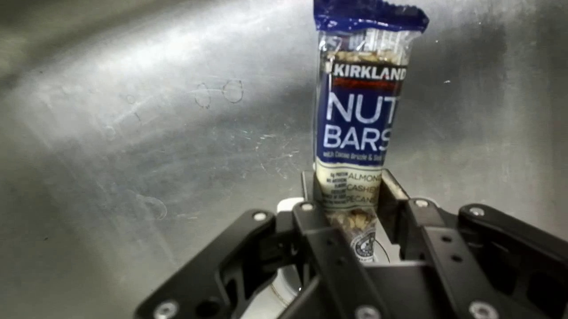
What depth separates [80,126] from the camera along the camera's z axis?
0.25m

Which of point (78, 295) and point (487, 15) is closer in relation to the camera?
point (487, 15)

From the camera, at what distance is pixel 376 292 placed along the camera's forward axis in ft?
0.25

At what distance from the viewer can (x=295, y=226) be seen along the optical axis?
11.8 cm

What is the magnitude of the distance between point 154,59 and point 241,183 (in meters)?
0.11

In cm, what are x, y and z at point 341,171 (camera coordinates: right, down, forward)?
(2.4, 0.7, 14.2)

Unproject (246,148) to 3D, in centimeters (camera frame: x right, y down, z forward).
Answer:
(-3.2, -0.6, 25.3)

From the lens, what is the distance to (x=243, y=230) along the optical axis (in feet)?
0.36

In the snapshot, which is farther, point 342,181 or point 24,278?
point 24,278

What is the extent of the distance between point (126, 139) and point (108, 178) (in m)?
0.04

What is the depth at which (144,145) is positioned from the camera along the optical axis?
0.26 metres

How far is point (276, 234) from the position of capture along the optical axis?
0.12 m

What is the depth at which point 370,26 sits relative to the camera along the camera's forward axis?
11.5 centimetres

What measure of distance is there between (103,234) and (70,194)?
4.4 centimetres

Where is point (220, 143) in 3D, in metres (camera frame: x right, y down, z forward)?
(-0.052, -0.010, 0.252)

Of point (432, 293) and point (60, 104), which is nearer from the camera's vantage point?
point (432, 293)

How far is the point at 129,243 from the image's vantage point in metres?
0.29

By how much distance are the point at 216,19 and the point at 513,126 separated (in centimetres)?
21.9

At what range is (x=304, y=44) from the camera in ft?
0.72

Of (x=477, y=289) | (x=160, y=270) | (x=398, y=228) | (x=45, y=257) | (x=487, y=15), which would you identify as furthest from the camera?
(x=160, y=270)

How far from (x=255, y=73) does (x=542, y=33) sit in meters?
0.19

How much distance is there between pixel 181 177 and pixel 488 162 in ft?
0.79

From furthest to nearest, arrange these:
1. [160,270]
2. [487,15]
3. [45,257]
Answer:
1. [160,270]
2. [45,257]
3. [487,15]
